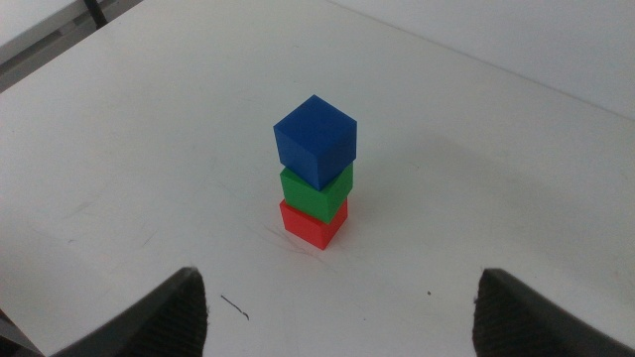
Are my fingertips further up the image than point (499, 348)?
Yes.
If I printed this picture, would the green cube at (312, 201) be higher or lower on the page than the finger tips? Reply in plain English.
In the picture, the green cube at (312, 201) appears higher than the finger tips.
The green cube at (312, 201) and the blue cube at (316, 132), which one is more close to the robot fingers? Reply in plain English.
Measured against the green cube at (312, 201) and the blue cube at (316, 132), the gripper tips sit closer to the blue cube.
